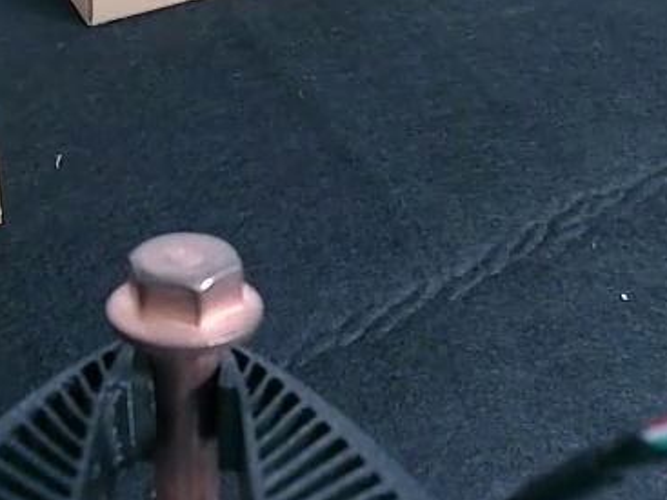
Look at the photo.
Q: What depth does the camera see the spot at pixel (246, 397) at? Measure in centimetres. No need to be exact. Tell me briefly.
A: 11 centimeters, roughly.
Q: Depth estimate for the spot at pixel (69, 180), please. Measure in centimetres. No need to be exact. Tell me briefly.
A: 33 centimeters or so.
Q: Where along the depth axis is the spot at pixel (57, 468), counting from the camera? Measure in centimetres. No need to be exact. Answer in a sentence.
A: That's 10 centimeters.
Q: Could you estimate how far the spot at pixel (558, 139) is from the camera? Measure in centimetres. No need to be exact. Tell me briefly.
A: Depth: 41 centimeters.
